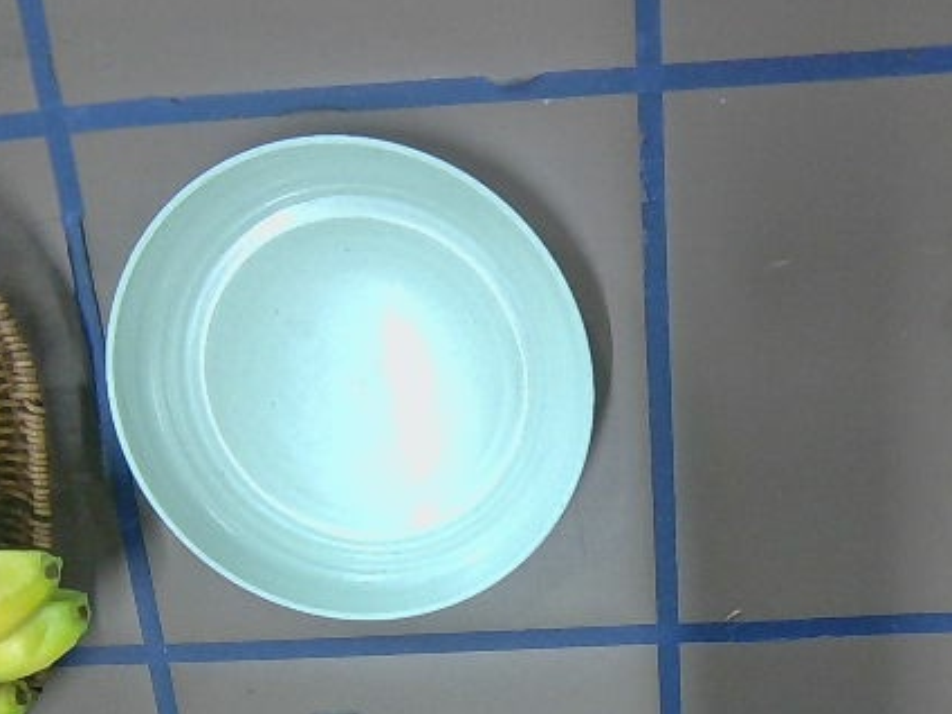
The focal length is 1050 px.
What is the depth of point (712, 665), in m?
0.48
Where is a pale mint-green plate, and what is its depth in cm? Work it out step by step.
Position in the image: (351, 371)
Edges: (108, 378), (591, 378)
Apparent size = 591 - 108 = 483 px
True size ≈ 19.5 cm
Distance from the camera = focal length * true size / apparent size = 1050 * 19.5 / 483 = 42.4 cm
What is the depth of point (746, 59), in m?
0.40
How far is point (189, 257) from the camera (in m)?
0.42
